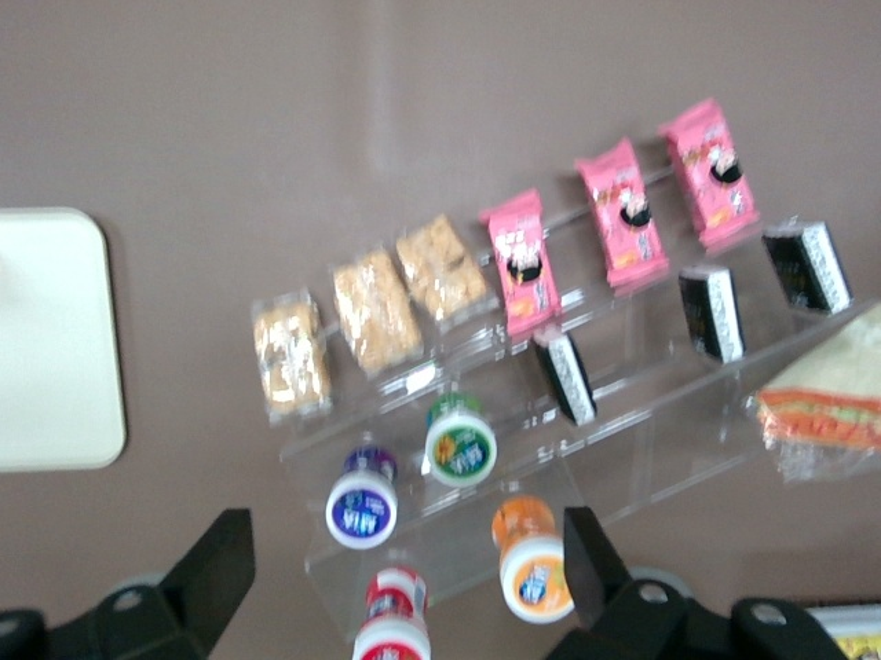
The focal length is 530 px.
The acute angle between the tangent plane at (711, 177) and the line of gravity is 86 degrees.
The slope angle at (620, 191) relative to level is 6 degrees.
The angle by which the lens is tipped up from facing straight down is 7 degrees.
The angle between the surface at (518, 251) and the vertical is 87 degrees.
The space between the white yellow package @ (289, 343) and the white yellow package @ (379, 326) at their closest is 2 cm.
